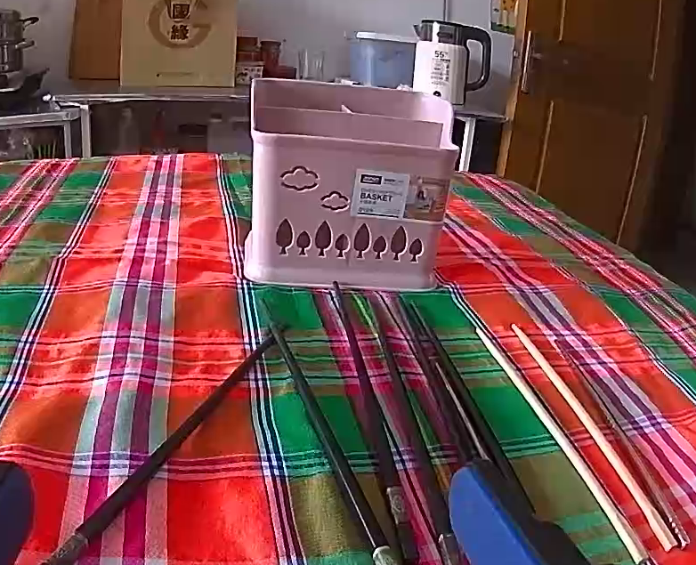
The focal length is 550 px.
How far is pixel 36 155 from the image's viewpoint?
1.191m

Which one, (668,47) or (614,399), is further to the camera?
(668,47)

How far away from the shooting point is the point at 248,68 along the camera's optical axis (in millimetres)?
1501

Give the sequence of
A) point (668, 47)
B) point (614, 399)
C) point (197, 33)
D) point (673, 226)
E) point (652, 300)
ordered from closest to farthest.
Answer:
point (614, 399)
point (652, 300)
point (197, 33)
point (668, 47)
point (673, 226)

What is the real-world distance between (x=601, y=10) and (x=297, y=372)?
168.9 cm

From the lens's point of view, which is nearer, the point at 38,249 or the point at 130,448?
the point at 130,448

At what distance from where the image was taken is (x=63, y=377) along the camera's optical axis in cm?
26.2

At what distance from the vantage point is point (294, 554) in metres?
0.191

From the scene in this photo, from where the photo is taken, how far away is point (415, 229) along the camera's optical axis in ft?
1.310

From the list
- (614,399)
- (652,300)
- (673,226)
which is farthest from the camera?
(673,226)

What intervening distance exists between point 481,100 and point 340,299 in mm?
1356

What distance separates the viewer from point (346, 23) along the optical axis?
1.664 meters

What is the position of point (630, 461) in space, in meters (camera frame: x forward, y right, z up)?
(0.265, 0.162, -0.094)

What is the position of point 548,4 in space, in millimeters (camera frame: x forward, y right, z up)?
(1363, 612, 795)

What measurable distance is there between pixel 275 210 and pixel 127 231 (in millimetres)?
154

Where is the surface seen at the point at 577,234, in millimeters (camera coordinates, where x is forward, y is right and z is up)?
(610, 275, 58)

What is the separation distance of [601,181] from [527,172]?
37.0 centimetres

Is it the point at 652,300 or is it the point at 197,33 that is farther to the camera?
the point at 197,33

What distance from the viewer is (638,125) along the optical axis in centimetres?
170.4

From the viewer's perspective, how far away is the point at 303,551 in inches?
7.62

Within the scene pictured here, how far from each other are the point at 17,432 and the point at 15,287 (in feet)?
0.522

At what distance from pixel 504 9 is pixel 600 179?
27.41 inches

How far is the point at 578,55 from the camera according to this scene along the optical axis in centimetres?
147.4
